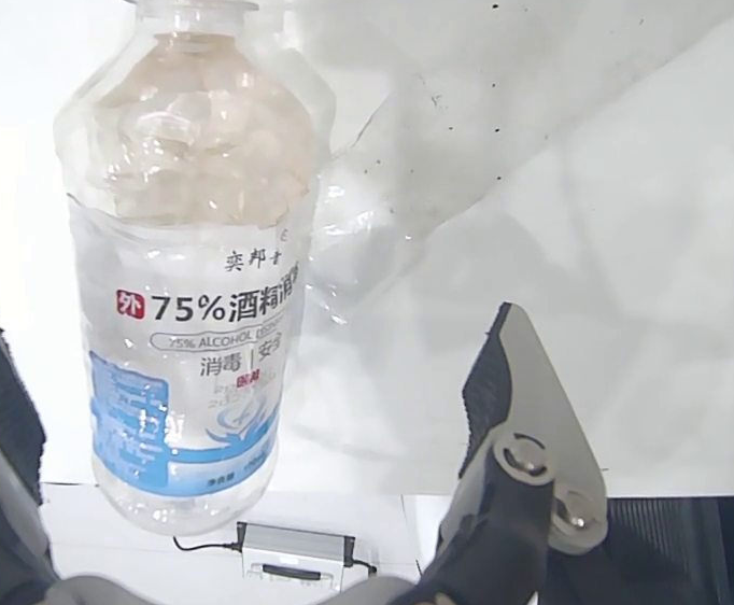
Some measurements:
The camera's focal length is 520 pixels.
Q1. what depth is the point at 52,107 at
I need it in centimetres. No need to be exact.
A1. 14 centimetres

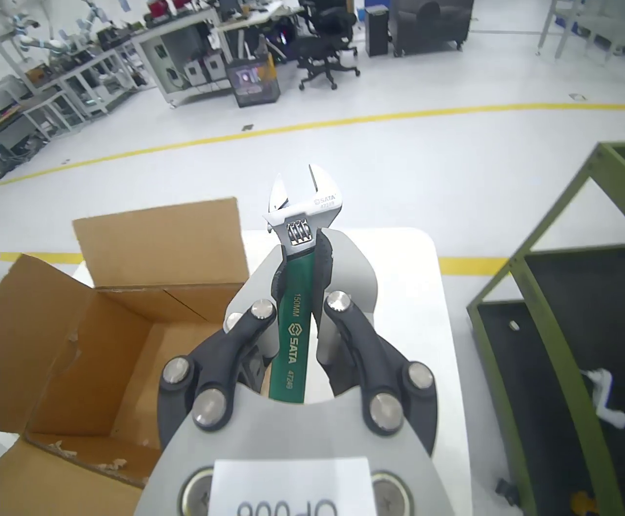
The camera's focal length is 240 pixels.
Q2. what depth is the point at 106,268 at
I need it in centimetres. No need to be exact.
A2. 39 centimetres

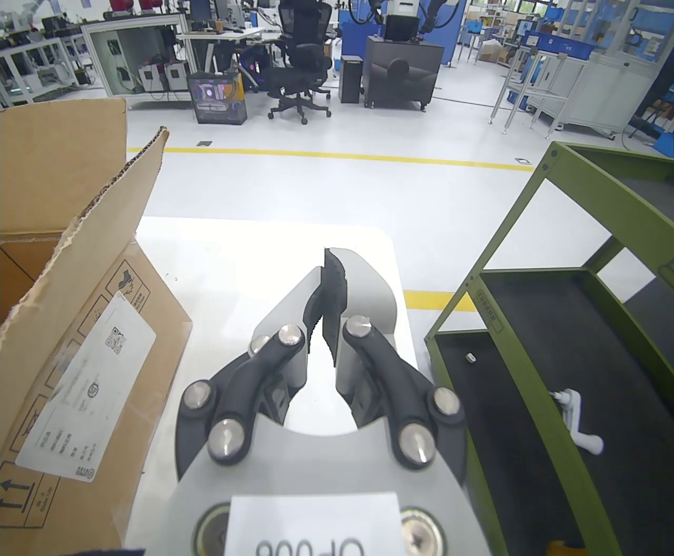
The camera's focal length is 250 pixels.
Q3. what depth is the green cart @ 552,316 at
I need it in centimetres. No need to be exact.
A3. 58 centimetres

